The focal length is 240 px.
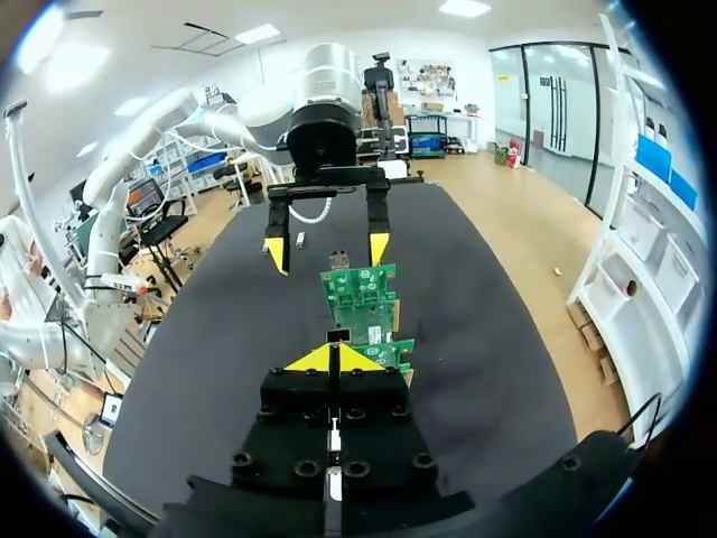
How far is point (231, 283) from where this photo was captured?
44.9 centimetres

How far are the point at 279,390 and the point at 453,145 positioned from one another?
13.905 ft

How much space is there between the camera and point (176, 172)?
335.5 centimetres

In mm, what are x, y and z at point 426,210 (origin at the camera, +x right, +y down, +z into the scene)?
(206, -128, 560)

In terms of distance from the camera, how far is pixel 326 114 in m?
0.187

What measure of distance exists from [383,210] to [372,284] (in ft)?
0.268

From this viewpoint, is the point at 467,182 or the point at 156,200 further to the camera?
the point at 467,182

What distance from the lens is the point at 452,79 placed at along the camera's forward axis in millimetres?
2802

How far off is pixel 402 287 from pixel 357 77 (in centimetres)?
33.7

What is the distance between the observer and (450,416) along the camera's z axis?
20.0cm

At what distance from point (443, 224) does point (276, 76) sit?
3741mm

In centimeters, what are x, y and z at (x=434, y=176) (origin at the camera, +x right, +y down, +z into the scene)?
(112.8, -106.1, 268.0)

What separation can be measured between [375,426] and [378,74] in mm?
2283

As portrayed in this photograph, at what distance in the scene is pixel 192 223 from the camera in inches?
114.58

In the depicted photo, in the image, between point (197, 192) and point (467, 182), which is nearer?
point (467, 182)

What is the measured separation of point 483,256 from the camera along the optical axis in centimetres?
39.5

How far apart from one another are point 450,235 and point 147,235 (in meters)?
2.169

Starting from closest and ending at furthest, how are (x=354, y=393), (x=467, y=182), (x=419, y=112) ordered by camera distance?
(x=354, y=393)
(x=467, y=182)
(x=419, y=112)

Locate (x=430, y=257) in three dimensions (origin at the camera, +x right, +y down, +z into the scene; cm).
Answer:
(16.2, -0.8, 42.2)

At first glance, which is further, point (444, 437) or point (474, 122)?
point (474, 122)

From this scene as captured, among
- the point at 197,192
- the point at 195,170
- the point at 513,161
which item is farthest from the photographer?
the point at 197,192

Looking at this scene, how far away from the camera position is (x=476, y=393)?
0.694 feet

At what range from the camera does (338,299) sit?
215 millimetres
